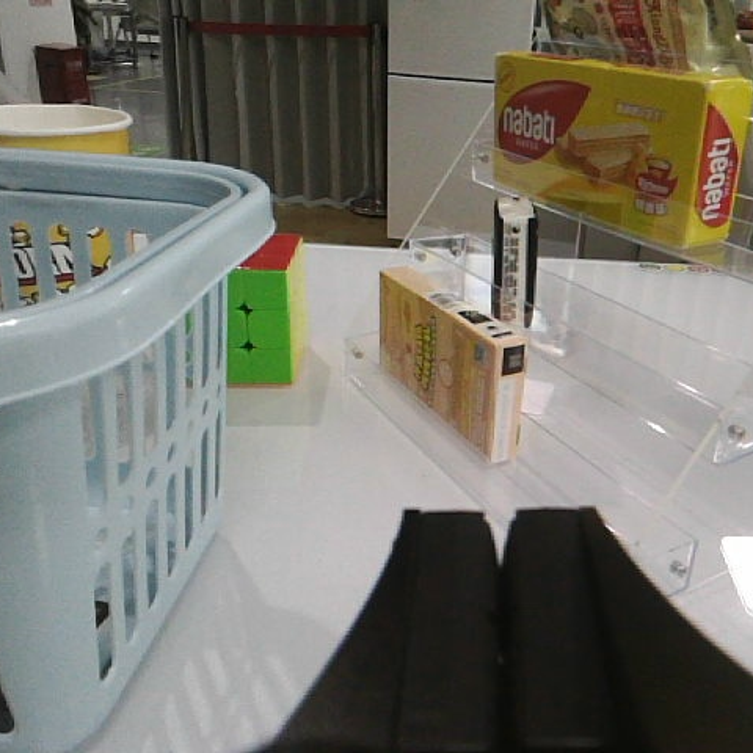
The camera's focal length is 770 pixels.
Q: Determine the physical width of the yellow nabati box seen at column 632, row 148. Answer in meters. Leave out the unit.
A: 0.092
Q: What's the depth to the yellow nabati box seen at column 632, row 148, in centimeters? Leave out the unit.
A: 45.4
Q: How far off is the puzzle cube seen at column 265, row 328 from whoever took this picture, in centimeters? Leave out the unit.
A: 55.0
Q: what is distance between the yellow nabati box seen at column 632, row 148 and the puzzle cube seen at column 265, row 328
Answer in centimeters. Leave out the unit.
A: 28.0
